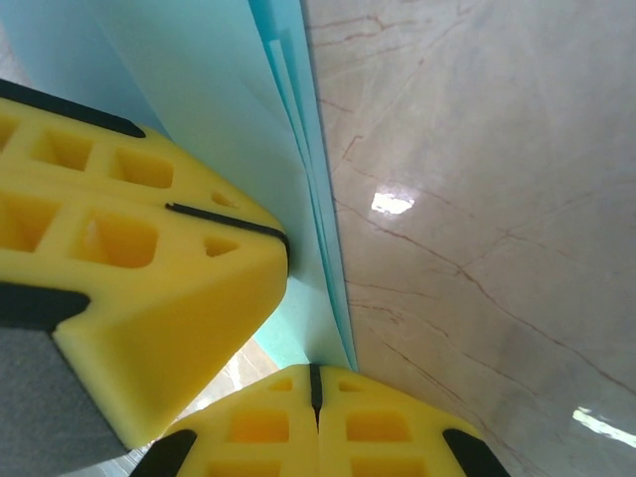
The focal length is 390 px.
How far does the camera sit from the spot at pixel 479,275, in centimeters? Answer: 6 centimeters.
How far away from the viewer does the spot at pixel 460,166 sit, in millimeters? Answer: 52 millimeters.
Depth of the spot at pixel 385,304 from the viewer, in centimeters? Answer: 7 centimeters.
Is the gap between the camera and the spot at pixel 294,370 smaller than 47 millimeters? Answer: Nope.
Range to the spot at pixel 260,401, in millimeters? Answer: 72 millimeters.
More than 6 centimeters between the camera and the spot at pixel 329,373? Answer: Yep.
